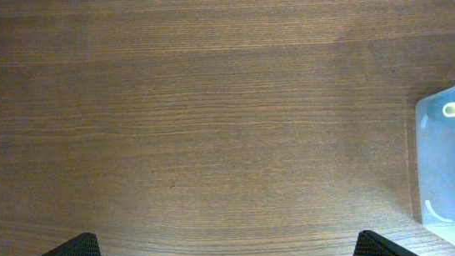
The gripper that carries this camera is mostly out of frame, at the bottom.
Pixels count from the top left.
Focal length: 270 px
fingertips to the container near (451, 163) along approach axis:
187 millimeters
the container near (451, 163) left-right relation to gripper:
right
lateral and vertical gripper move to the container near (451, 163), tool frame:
right: 243 millimeters; down: 69 millimeters
